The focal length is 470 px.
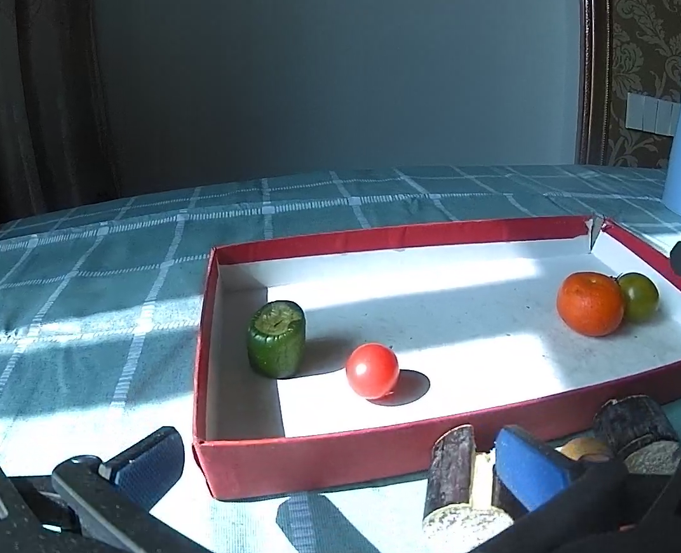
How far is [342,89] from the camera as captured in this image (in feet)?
3.679

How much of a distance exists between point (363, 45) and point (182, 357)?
3.358ft

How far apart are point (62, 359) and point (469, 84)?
3.582 feet

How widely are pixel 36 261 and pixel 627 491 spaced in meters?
0.505

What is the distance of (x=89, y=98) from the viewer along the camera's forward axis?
1.110 metres

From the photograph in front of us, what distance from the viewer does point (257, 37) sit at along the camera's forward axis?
1075 millimetres

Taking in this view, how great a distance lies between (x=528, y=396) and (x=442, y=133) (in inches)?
40.32

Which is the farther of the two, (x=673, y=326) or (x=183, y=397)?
(x=673, y=326)

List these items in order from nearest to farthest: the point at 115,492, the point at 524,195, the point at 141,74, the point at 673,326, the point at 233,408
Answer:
the point at 115,492, the point at 233,408, the point at 673,326, the point at 524,195, the point at 141,74

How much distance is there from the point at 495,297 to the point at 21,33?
3.882ft

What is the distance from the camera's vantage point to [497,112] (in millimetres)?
1099

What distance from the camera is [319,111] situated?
1.150 meters

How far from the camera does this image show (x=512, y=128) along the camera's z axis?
111.0cm

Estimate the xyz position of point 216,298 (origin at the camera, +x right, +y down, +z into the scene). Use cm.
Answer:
(-7.7, 1.3, 28.7)

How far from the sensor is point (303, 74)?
3.648ft

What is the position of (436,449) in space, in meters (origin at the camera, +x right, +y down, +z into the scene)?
(0.036, 0.065, 0.167)

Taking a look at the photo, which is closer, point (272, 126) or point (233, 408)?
point (233, 408)

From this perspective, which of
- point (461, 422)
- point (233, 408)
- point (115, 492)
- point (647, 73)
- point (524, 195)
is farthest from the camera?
point (647, 73)

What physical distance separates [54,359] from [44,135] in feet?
3.226

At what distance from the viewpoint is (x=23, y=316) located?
0.311 metres

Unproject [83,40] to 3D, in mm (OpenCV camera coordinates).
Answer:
(-696, -661, 1042)

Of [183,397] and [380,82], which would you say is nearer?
[183,397]

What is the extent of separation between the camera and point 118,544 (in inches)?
2.50
